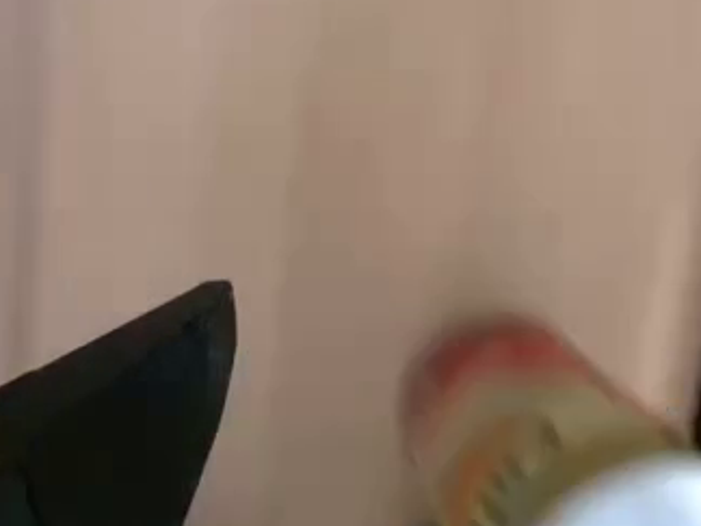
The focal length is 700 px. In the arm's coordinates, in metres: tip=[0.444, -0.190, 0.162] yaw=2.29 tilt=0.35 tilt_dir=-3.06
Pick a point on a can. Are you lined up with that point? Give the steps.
Can: at (570, 485)
Spot straight below the gripper: (372, 213)
Gap right in the picture ≈ 0.028 m
Gap up in the picture ≈ -0.047 m
Picture right, in the arm's axes = (cos(yaw), sin(yaw)) = (cos(2.29), sin(2.29)) = (-0.659, 0.752)
Picture up, in the arm's axes = (-sin(yaw), cos(yaw)) = (-0.752, -0.659)
Move = gap right * picture right + gap up * picture up = 0.028 * (-0.659, 0.752) + (-0.047) * (-0.752, -0.659) = (0.017, 0.052) m
Target = tip + move = (0.444, -0.190) + (0.017, 0.052) = (0.461, -0.138) m
Length of the move = sqrt(0.017^2 + 0.052^2) = 0.055 m
Lined up (within 0.02 m)? 0.055 >= 0.02, so no
